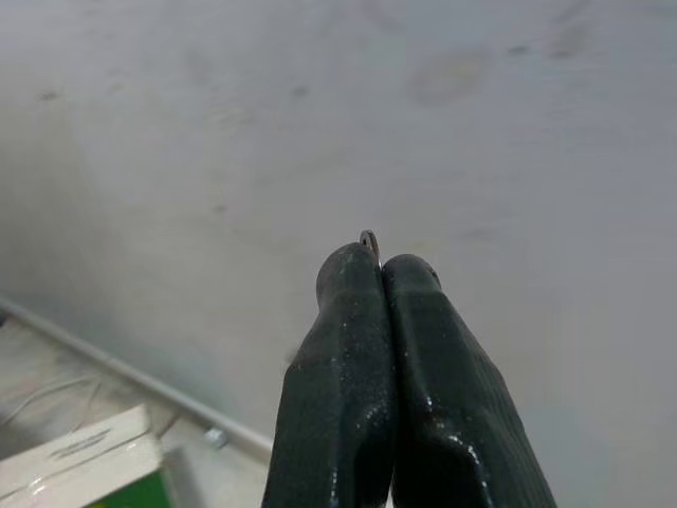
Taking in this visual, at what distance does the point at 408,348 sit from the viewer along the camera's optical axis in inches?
2.53

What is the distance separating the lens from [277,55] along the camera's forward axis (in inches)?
19.74

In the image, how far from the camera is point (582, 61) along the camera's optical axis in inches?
13.93

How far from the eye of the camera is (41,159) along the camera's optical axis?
91.5cm

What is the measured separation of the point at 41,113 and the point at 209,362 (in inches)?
23.99

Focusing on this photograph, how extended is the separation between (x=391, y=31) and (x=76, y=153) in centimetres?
71.4

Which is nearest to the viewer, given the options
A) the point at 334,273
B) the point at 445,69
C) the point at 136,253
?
the point at 334,273

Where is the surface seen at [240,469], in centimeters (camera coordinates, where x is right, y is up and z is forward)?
(-22.3, -51.4, 98.7)

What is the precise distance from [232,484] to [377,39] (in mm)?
954

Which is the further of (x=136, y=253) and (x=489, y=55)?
(x=136, y=253)

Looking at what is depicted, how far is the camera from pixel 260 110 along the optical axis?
550 mm

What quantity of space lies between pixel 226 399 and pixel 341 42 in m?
0.804

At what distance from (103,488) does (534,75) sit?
98.4 cm

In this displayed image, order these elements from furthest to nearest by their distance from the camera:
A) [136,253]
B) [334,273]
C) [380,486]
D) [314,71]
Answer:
[136,253]
[314,71]
[334,273]
[380,486]

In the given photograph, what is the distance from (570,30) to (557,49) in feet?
0.052

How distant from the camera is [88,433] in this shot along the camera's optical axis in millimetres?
916

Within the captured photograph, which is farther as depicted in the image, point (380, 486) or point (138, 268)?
point (138, 268)

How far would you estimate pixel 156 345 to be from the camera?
1032 millimetres

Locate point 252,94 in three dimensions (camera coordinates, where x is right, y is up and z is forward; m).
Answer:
(-0.108, 0.195, 0.546)

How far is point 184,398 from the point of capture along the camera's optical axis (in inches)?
42.50

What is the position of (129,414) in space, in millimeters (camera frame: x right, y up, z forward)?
(-460, -370, 945)

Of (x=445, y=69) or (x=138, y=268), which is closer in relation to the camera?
(x=445, y=69)

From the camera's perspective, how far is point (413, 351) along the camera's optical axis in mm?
63
